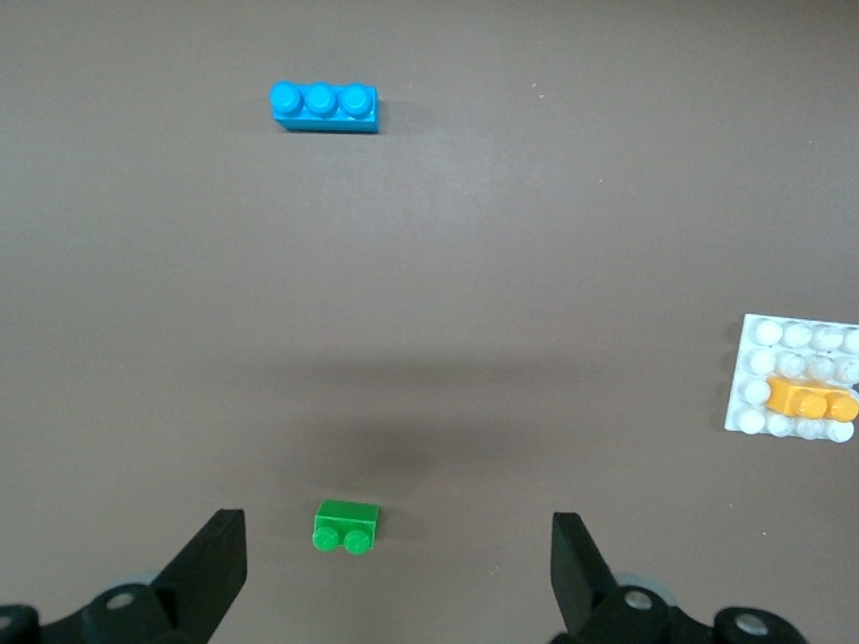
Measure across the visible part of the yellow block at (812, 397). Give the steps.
Actual size ≈ 3.9 cm
Edges: (810, 419), (815, 381)
Size in pixels = sqrt((815 - 810)^2 + (419 - 381)^2) = 38 px
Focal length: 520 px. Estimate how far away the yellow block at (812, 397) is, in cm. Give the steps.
Depth = focal length * actual size / size in pixels = 520 * 3.9 / 38 = 53.4 cm
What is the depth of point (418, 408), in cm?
55.4
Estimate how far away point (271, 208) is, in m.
0.524
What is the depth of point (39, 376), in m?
0.548
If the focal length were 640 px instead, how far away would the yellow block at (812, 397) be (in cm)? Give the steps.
Depth = focal length * actual size / size in pixels = 640 * 3.9 / 38 = 65.7 cm
